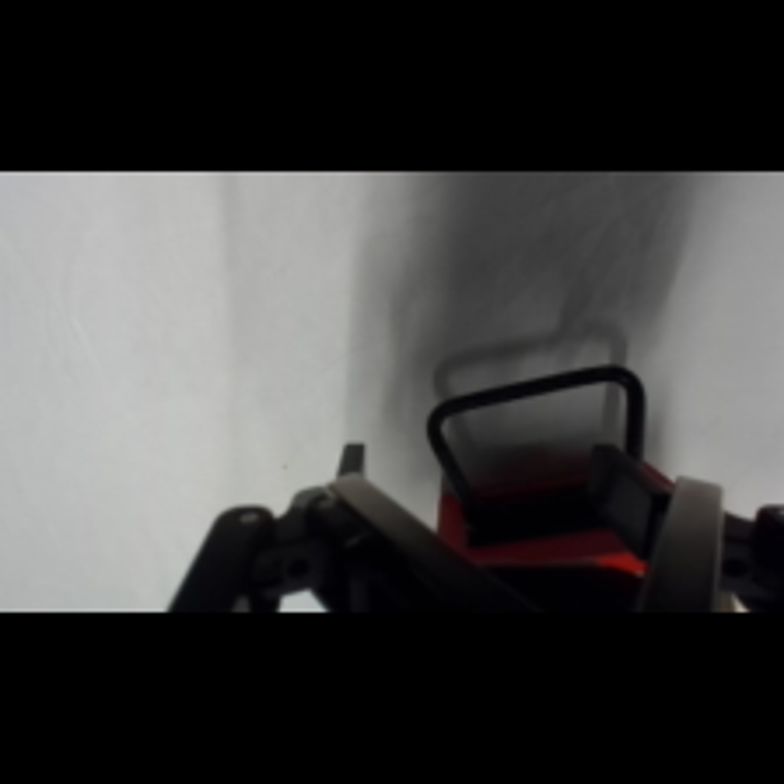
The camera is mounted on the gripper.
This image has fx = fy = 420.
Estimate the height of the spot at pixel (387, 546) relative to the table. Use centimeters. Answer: 16
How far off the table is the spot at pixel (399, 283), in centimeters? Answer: 0
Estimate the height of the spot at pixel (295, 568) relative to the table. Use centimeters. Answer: 15
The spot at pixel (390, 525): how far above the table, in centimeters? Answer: 16
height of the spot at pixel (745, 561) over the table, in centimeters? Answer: 14
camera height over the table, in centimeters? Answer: 24
